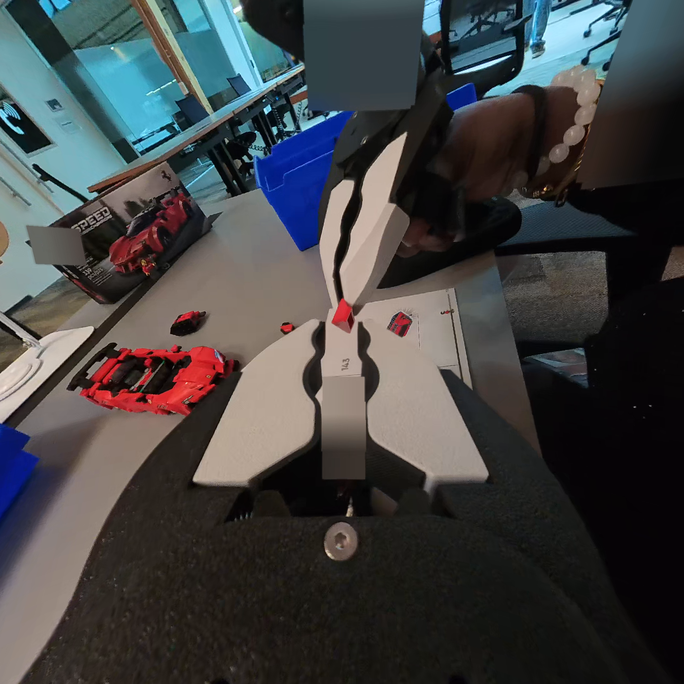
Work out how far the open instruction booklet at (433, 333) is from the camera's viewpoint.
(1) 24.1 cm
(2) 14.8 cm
1
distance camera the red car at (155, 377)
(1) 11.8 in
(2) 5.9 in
1
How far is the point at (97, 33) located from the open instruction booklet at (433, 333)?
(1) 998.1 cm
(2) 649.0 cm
2
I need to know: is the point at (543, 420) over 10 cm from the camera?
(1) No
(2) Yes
2
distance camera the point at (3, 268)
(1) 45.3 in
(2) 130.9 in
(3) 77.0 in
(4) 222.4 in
2
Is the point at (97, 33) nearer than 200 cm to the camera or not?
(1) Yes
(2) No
2
